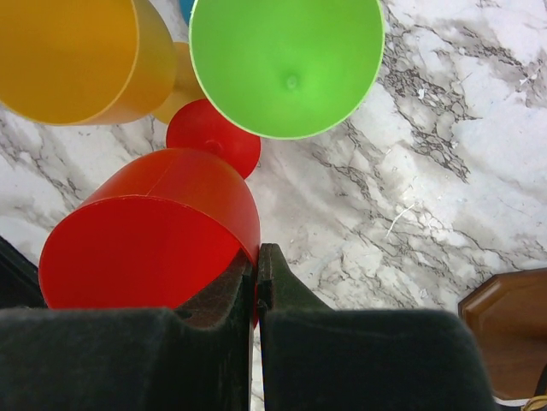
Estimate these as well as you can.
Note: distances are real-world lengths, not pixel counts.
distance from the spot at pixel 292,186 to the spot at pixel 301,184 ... 8 millimeters
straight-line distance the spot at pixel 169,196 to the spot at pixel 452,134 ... 281 millimeters
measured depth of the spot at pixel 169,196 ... 109 millimeters
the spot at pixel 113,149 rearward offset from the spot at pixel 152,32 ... 168 millimeters
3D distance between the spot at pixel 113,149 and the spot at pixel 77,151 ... 38 millimeters
